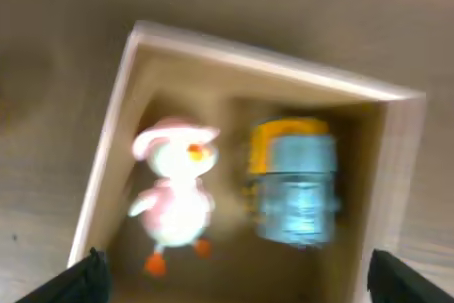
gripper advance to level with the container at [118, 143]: 0.134 metres
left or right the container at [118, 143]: left
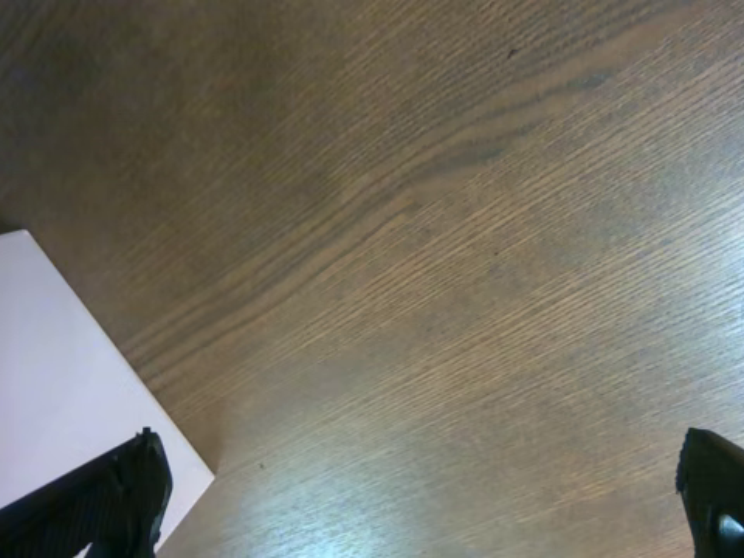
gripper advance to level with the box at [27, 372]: 0.134 metres
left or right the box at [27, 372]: left
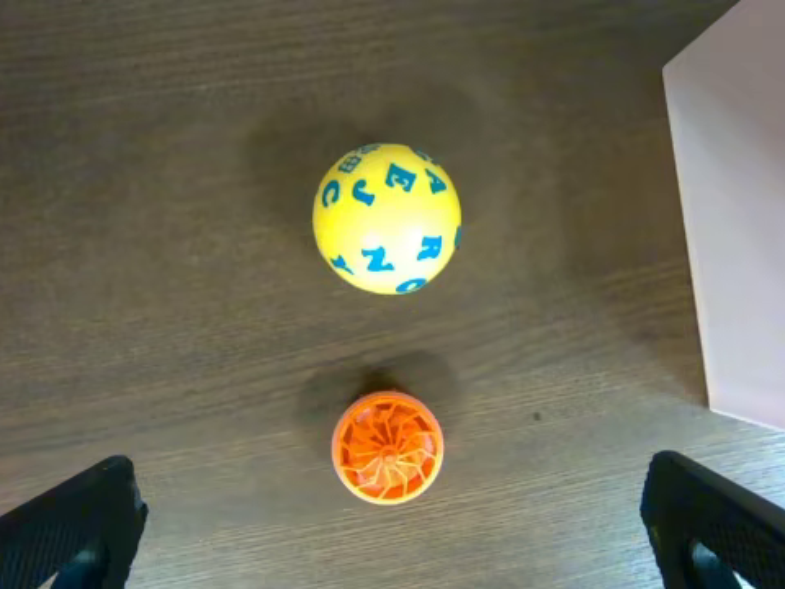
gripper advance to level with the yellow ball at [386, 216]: 0.132 metres
